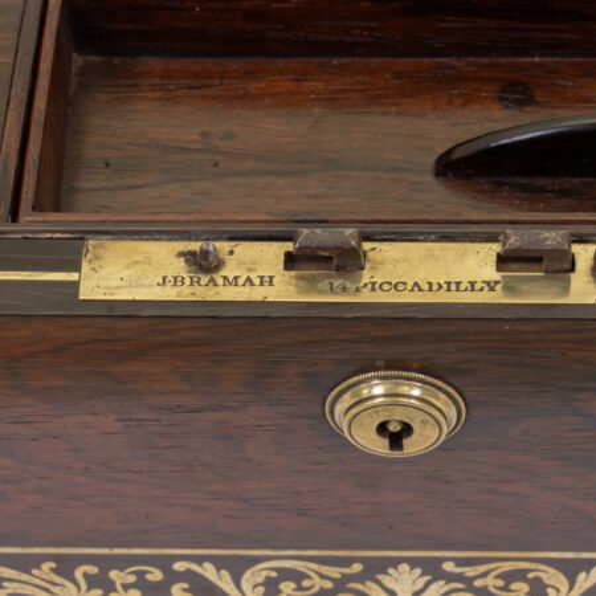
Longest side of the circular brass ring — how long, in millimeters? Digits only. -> 20
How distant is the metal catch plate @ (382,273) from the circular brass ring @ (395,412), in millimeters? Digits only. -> 22
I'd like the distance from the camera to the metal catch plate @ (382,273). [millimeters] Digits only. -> 231
